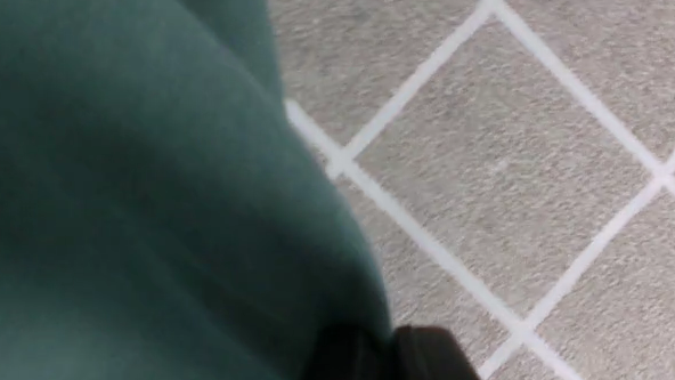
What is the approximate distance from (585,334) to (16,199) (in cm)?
10.5

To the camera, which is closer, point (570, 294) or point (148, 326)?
point (148, 326)

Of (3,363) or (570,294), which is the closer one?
(3,363)

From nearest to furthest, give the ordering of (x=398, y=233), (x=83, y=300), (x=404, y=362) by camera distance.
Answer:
(x=404, y=362) < (x=83, y=300) < (x=398, y=233)

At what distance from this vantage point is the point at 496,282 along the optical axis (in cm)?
19.1

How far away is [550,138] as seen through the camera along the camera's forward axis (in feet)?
0.620

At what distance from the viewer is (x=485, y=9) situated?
184 mm

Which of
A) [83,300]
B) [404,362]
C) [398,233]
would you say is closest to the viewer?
[404,362]

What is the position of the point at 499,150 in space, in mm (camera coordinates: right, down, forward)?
(30, -7, 188)

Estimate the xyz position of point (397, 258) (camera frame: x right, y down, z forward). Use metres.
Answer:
(0.011, 0.012, 0.187)

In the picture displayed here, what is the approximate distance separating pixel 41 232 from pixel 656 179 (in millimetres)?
110

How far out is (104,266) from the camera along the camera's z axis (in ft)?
0.527

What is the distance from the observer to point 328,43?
18.0 centimetres

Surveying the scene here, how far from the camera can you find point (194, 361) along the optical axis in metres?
0.164

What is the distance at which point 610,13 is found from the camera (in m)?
0.188

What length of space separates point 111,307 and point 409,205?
0.183 feet

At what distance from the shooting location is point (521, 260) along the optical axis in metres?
0.191

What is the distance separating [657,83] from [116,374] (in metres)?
0.109

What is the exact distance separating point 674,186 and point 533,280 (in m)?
0.032

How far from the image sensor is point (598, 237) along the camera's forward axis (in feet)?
0.634

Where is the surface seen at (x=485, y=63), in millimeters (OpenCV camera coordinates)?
(27, -23, 185)

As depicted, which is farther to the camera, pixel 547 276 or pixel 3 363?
pixel 547 276
